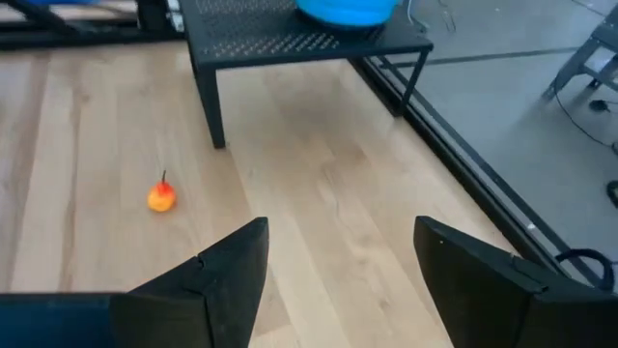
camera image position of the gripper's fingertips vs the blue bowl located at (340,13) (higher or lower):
lower
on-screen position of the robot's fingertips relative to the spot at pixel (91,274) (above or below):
above
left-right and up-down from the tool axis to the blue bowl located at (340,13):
right 27 mm, up 110 mm
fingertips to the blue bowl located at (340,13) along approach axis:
345 mm
